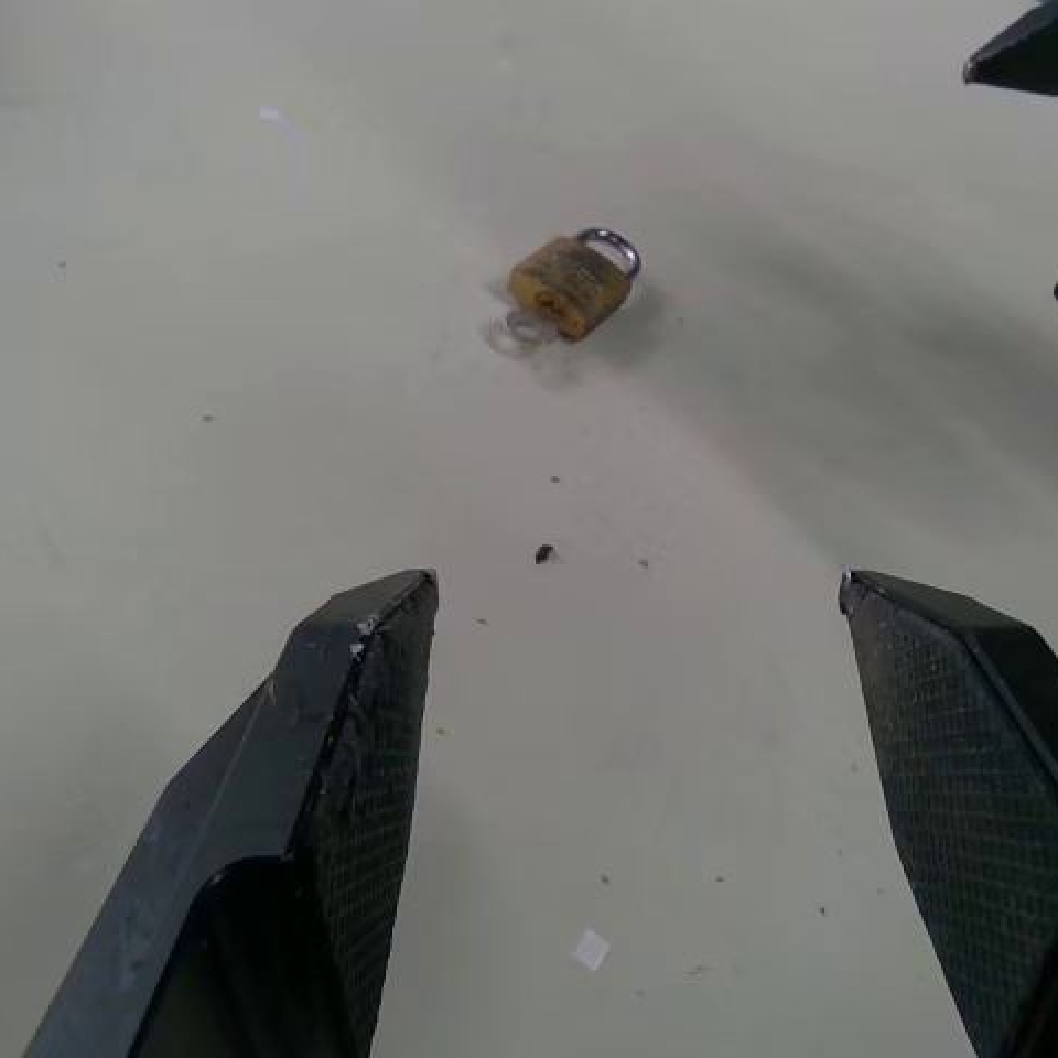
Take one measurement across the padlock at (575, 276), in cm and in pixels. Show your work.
True size: about 2.3 cm
Edge pixels: (545, 246), (611, 311)
Size in pixels = sqrt((611 - 545)^2 + (311 - 246)^2) = 93 px
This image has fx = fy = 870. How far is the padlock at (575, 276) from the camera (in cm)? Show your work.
Depth = focal length * true size / size in pixels = 870 * 2.3 / 93 = 21.5 cm
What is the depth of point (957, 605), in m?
0.087
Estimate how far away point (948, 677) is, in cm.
7.7
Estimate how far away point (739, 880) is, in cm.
14.8
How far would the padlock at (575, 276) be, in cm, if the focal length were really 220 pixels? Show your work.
Depth = focal length * true size / size in pixels = 220 * 2.3 / 93 = 5.4 cm
